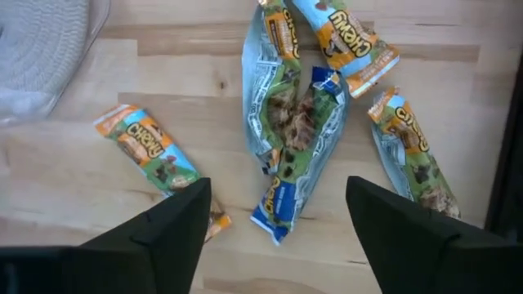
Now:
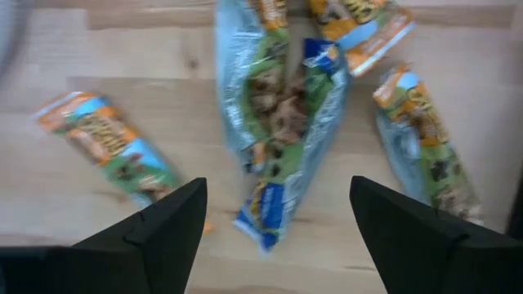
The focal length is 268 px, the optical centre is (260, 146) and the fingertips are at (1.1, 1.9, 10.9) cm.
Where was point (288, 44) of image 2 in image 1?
[300, 71]
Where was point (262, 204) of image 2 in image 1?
[276, 200]
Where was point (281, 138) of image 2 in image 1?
[294, 145]
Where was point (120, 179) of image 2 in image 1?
[157, 178]
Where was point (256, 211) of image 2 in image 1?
[270, 207]
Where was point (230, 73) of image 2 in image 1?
[255, 92]
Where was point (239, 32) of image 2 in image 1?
[262, 60]
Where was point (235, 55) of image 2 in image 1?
[259, 79]
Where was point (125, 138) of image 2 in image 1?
[163, 143]
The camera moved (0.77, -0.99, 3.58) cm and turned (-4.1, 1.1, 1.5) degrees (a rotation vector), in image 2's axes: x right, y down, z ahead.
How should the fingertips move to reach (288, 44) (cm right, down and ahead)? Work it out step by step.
In image 1: (300, 71)
Lens distortion: small
With the camera's turn undone = (300, 71) rotated by (4.1, -1.1, -1.5) degrees = (293, 49)
Shift in x = 293 - 288 = 5 px, too small to triangulate
Depth: about 16.2 cm
Right of the camera = (x - centre x) * depth / focal length = (288 - 260) * 16.2 / 268 = 1.7 cm
Down from the camera = (y - centre y) * depth / focal length = (44 - 146) * 16.2 / 268 = -6.2 cm
Offset = (right, down, depth) - fingertips = (1.7, -6.2, 16.2) - (1.1, 1.9, 10.9) = (0.6, -8.1, 5.3) cm
Between the fingers? no
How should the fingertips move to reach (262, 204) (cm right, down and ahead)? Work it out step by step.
In image 1: (276, 200)
Lens distortion: small
With the camera's turn undone = (276, 200) rotated by (4.1, -1.1, -1.5) degrees = (272, 180)
Shift in y = 180 - 204 = -24 px
Pixels from centre = 180 - 146 = 34 px
Depth = (focal length * move down - pixels from centre * move ahead) / shift = (268 * (-0.99) - 34 * 3.58) / (-24) = (-265.32 - 121.72) / (-24) = -387.04 / (-24) = 16.1 cm
Right of the camera = (x - centre x) * depth / focal length = (262 - 260) * 16.1 / 268 = 0.1 cm
Down from the camera = (y - centre y) * depth / focal length = (204 - 146) * 16.1 / 268 = 3.5 cm
Offset = (right, down, depth) - fingertips = (0.1, 3.5, 16.1) - (1.1, 1.9, 10.9) = (-1.0, 1.6, 5.2) cm
Between the fingers? no
